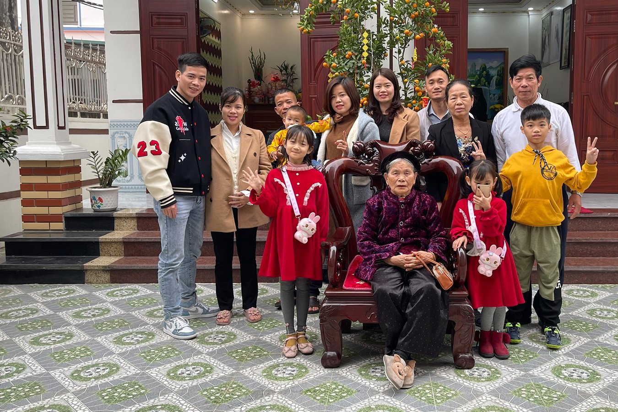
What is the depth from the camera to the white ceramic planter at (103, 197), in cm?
500.4
